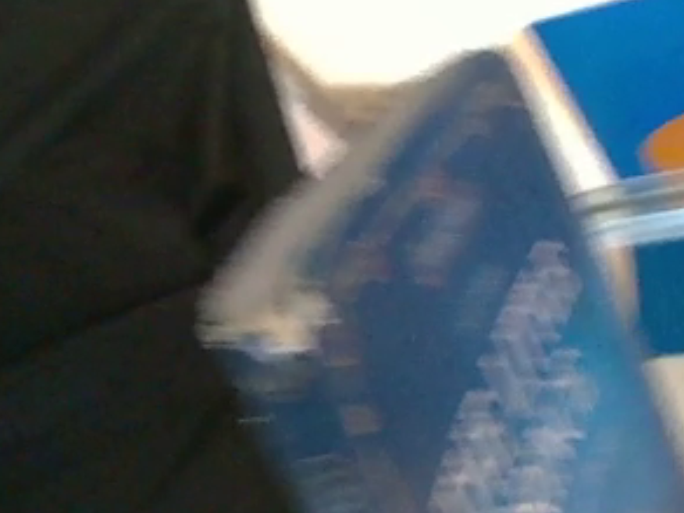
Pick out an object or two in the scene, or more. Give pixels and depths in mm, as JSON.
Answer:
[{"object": "blurred blue book cover", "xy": [495, 439], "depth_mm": 154}]

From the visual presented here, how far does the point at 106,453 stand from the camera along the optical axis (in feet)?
0.936

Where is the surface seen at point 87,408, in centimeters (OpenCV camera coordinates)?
(-7.3, 4.4, 26.0)

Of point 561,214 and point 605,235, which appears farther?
point 605,235

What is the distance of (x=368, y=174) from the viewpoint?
14.5 cm

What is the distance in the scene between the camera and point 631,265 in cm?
77.7

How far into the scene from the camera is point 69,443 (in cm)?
26.2

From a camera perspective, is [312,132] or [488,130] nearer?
[488,130]

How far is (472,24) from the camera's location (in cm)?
55.4

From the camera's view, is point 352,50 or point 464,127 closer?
point 464,127

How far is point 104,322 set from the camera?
262 millimetres

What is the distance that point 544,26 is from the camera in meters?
0.556

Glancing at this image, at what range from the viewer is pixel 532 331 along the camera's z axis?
18.0 cm

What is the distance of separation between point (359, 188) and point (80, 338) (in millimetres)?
139

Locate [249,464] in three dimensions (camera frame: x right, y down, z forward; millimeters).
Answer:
(-36, 80, 350)

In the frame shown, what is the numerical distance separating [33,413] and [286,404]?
14.9 cm

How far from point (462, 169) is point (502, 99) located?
1.40 inches
